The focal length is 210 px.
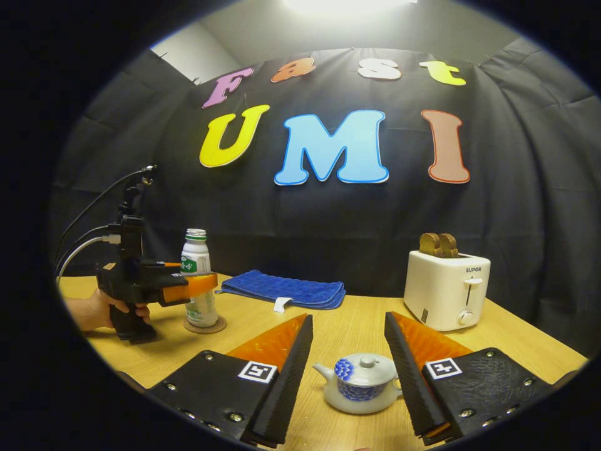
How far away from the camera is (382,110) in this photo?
21.52 inches

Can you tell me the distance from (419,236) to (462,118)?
551mm

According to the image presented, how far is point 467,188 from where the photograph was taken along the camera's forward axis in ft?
1.47

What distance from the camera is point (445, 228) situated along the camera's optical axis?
47.5 cm

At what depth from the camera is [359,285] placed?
56.1 centimetres

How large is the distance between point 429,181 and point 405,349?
57.6 centimetres

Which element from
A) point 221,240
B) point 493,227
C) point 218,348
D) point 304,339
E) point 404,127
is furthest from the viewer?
point 221,240

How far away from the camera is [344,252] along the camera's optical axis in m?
0.57

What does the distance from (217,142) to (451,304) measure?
3.129ft

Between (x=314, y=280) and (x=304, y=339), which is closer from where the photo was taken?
(x=304, y=339)

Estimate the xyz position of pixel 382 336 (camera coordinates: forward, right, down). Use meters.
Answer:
(0.292, 0.141, 0.237)

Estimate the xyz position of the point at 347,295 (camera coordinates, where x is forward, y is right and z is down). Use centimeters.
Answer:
(55.9, 13.7, 24.5)

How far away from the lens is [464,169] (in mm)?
450

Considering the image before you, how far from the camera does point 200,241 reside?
1.037ft

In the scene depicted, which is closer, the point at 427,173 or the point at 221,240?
the point at 427,173

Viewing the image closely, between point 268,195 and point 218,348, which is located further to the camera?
point 268,195

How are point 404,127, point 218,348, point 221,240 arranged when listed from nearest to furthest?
point 218,348 < point 404,127 < point 221,240

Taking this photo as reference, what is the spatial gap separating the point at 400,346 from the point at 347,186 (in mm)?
529

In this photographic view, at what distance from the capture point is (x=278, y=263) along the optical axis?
2.131 ft

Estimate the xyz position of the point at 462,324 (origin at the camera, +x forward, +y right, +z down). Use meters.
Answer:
(0.227, 0.284, 0.211)

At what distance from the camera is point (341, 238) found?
0.57 meters

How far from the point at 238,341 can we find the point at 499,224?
0.77 metres

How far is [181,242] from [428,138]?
1.04 m
